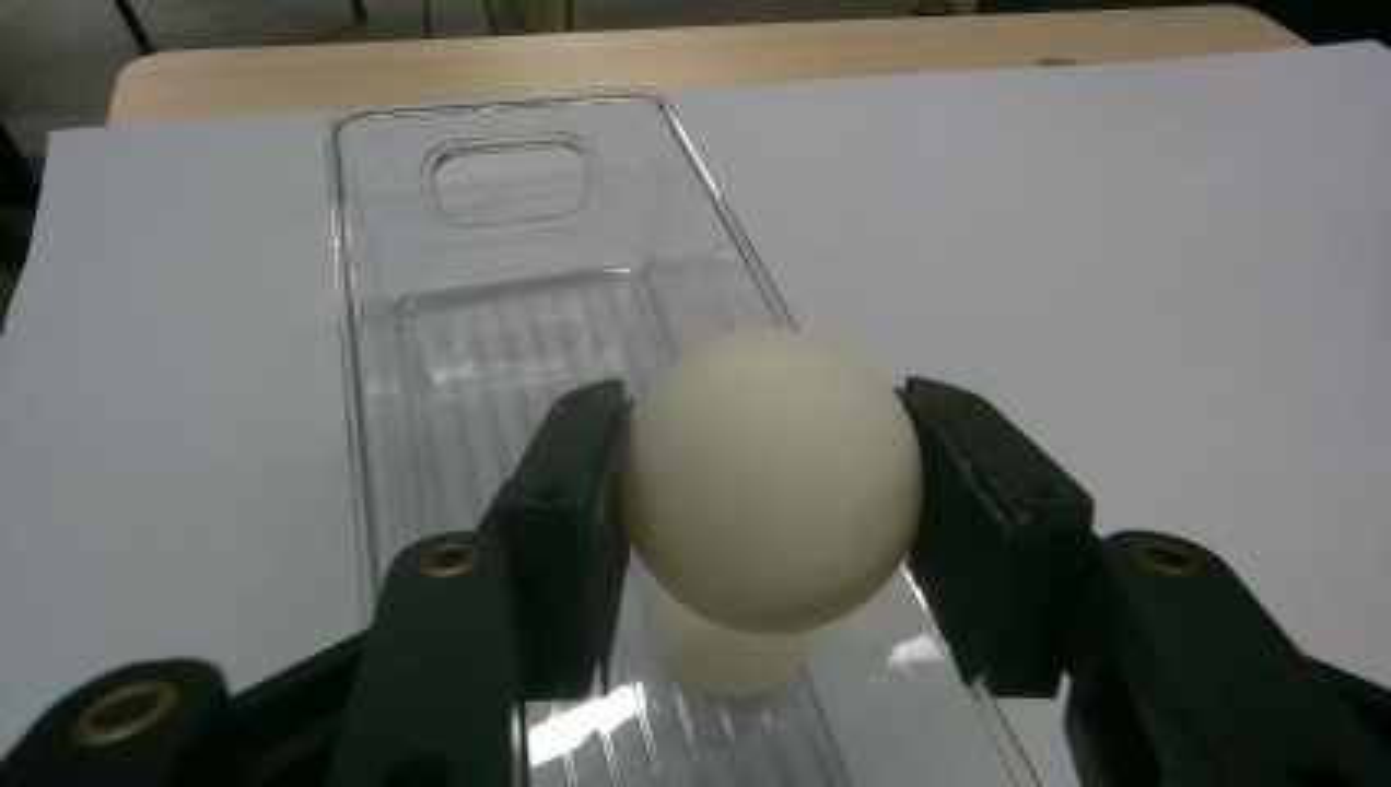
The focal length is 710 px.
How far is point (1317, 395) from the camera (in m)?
0.288
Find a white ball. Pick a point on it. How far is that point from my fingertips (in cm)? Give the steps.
Where the fingertips would meet: pixel (756, 440), depth ≈ 11.4 cm
White ball: pixel (769, 483), depth ≈ 7.1 cm
Ahead = object depth - fingertip depth = 7.1 - 11.4 = -4.3 cm
Right of the fingertips ≈ -0.2 cm
Down from the fingertips ≈ 0.1 cm
Distance = √(ahead² + right² + down²) = √((-4.3)² + (-0.2)² + 0.1²) = 4.3 cm
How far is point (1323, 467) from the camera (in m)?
0.266
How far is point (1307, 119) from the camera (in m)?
0.427
